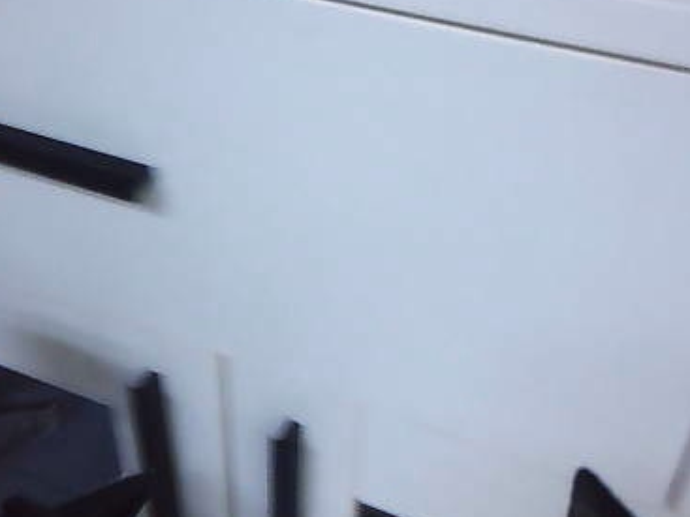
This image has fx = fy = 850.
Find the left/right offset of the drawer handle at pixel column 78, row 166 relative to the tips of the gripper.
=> 4.2 inches to the left to line up with the drawer handle at pixel column 78, row 166.
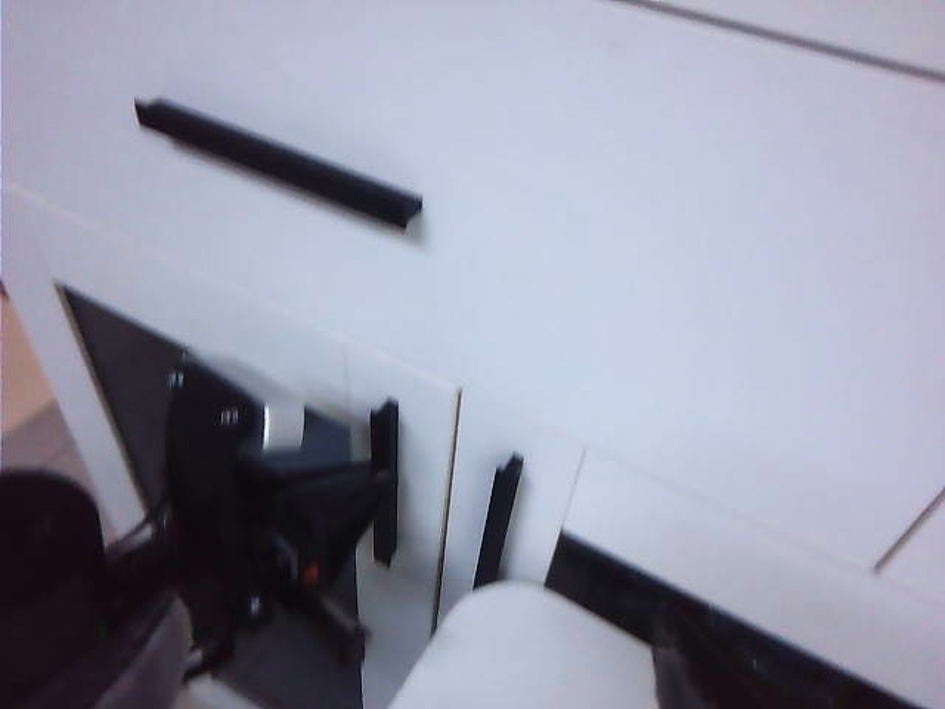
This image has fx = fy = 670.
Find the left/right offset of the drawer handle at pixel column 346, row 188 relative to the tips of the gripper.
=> 2.0 inches to the left to line up with the drawer handle at pixel column 346, row 188.
